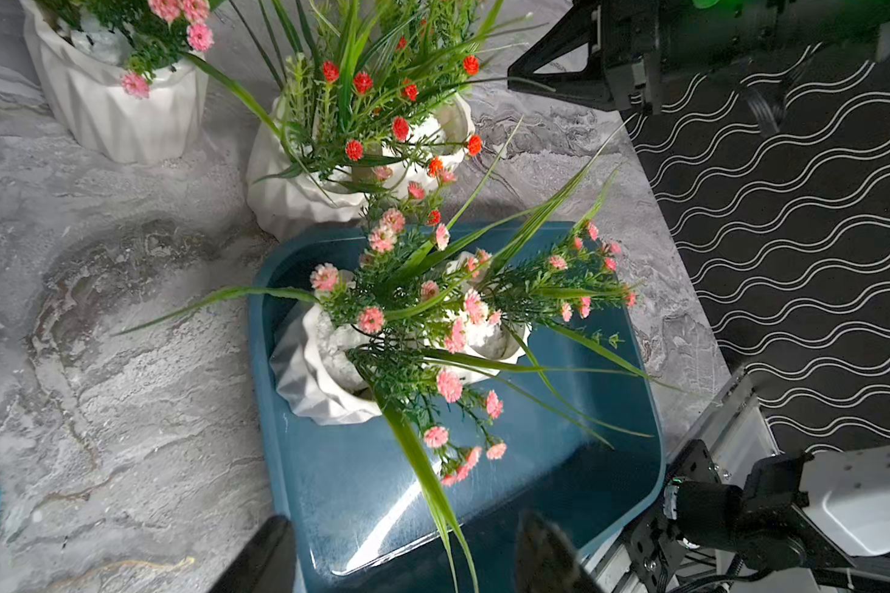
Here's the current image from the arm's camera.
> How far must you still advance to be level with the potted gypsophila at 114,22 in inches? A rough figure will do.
6
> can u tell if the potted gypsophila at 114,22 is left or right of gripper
left
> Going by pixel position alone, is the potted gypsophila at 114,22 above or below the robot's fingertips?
above
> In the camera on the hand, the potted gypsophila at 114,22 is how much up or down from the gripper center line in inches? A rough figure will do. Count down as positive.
-5
